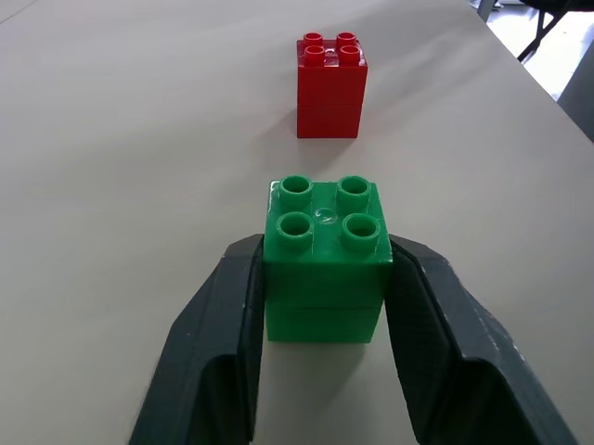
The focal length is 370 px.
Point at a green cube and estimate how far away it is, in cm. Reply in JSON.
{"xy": [327, 241], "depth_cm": 8.9}
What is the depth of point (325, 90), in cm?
16.1
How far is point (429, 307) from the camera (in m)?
0.069
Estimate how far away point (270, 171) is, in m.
0.159
